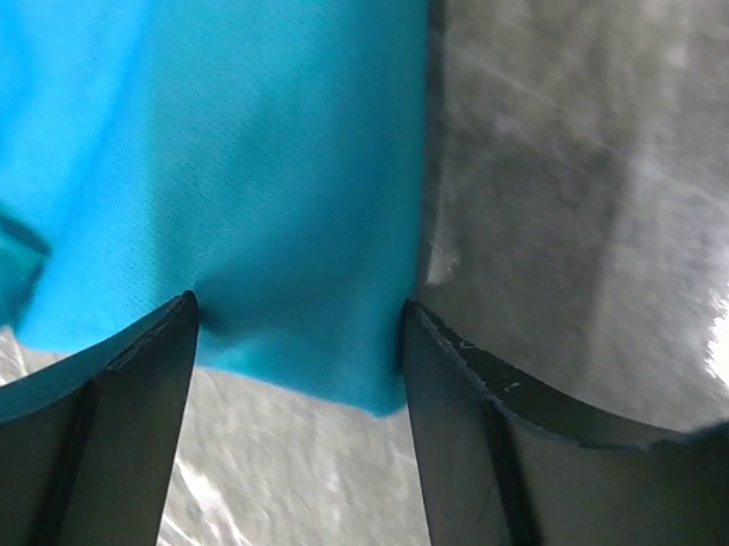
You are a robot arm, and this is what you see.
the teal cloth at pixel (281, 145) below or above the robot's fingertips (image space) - above
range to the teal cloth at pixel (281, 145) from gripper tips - 46 mm
